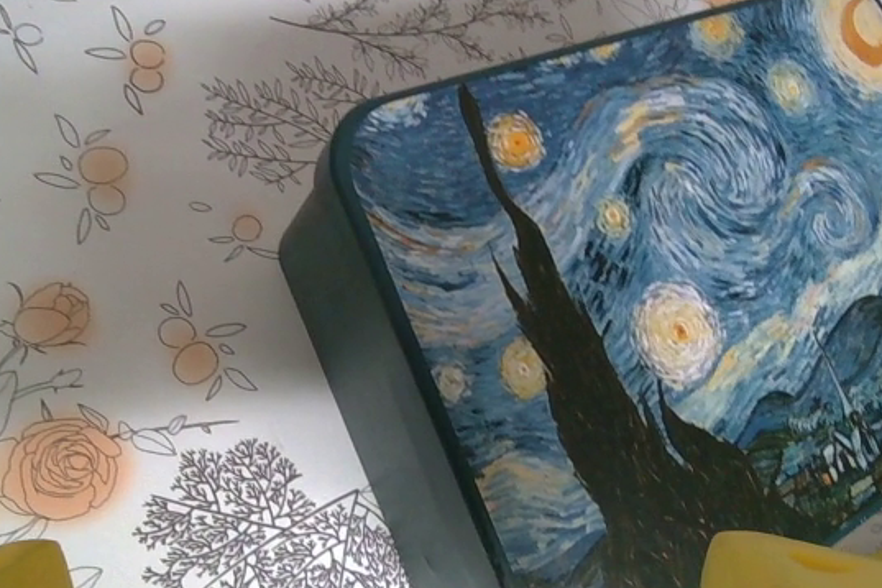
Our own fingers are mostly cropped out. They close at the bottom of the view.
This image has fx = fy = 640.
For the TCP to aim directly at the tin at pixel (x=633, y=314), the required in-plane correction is 5.3 centimeters to the right and 1.6 centimeters up.
